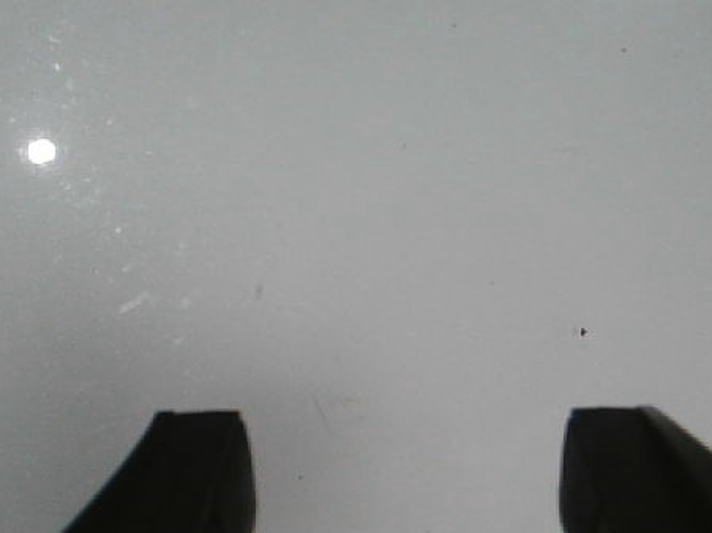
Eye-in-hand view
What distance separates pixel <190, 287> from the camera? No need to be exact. 0.34 m.
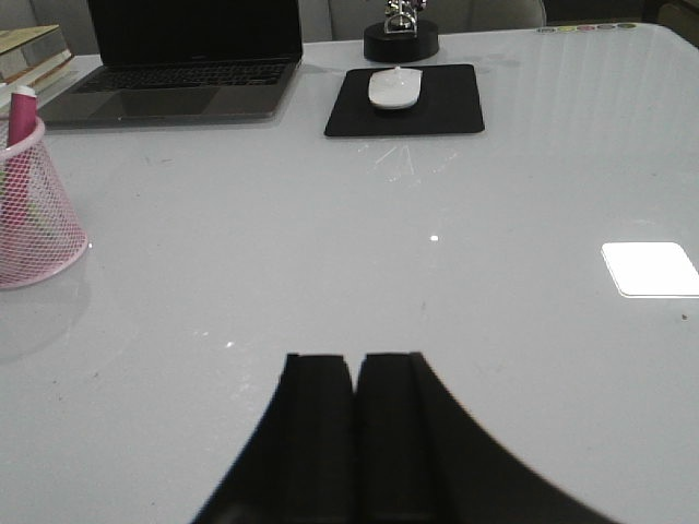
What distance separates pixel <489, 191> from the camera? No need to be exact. 0.45 m.
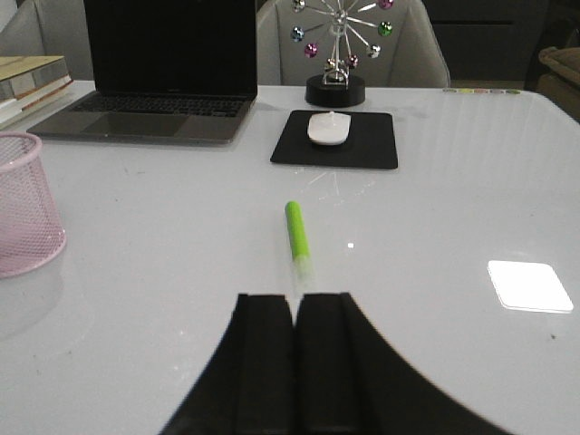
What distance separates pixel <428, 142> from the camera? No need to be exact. 0.64 m.
